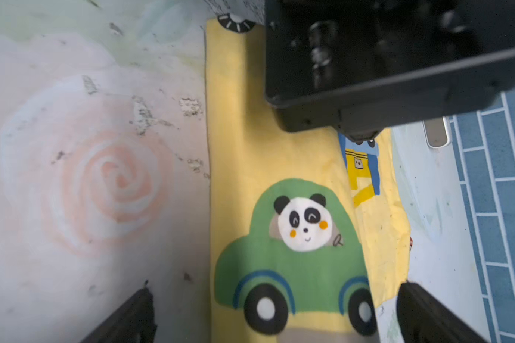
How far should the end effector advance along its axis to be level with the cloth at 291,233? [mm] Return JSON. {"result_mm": 15}
